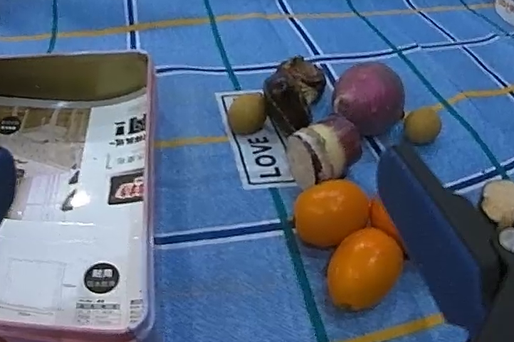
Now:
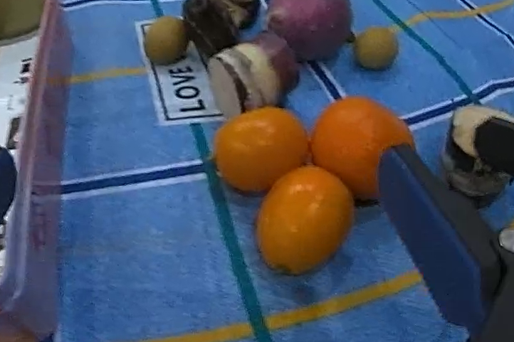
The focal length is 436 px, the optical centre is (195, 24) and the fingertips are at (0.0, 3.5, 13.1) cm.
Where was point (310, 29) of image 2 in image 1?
[372, 111]
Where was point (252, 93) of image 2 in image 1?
[325, 167]
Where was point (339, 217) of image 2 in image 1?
[392, 268]
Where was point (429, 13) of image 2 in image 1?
[468, 92]
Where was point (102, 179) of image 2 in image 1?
[196, 233]
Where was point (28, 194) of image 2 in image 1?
[152, 248]
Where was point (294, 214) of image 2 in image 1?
[357, 264]
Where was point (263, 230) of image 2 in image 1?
[331, 277]
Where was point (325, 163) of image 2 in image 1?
[382, 225]
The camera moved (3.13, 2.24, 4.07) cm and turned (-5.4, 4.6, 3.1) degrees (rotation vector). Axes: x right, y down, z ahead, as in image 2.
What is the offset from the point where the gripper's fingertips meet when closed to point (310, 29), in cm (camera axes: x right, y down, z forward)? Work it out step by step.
Match in image 1: (372, 111)
Lens distortion: too large to triangulate
Depth ≈ 23.0 cm
Right of the camera = (x − centre x) × depth ÷ focal length = (310 − 195) × 23.0 ÷ 436 = 6.1 cm
Down from the camera = (y − centre y) × depth ÷ focal length = (29 − 24) × 23.0 ÷ 436 = 0.3 cm
Offset = (right, down, depth) − fingertips = (6.1, 0.3, 23.0) − (0.0, 3.5, 13.1) = (6.1, -3.2, 9.9) cm
Is that point where the fingertips would close? no
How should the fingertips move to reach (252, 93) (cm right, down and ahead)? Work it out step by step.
Match in image 1: (325, 167)
Lens distortion: too large to triangulate
Depth ≈ 19.7 cm
Right of the camera = (x − centre x) × depth ÷ focal length = (252 − 195) × 19.7 ÷ 436 = 2.6 cm
Down from the camera = (y − centre y) × depth ÷ focal length = (93 − 24) × 19.7 ÷ 436 = 3.1 cm
Offset = (right, down, depth) − fingertips = (2.6, 3.1, 19.7) − (0.0, 3.5, 13.1) = (2.6, -0.4, 6.6) cm
Is that point where the fingertips would close? no
